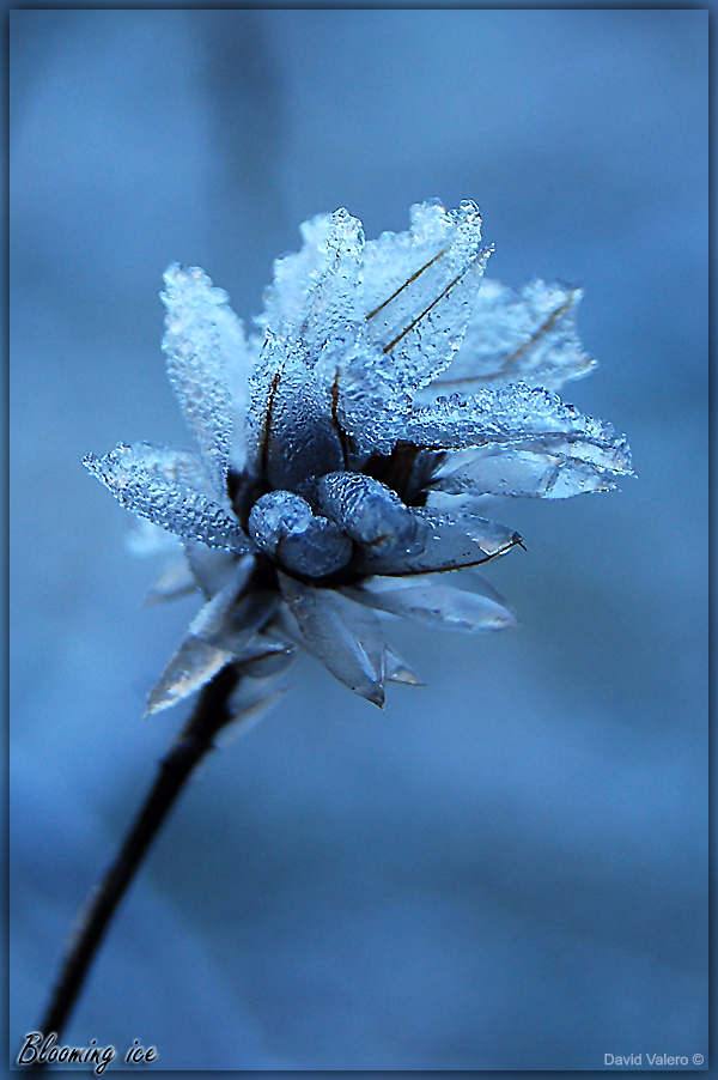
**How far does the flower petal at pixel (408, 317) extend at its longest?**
0.014 m

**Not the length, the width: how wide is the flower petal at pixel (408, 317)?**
0.006 m

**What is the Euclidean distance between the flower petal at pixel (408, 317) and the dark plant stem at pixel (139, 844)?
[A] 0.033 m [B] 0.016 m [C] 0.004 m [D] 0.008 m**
A

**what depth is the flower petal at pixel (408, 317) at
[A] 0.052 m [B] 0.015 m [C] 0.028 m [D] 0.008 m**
A

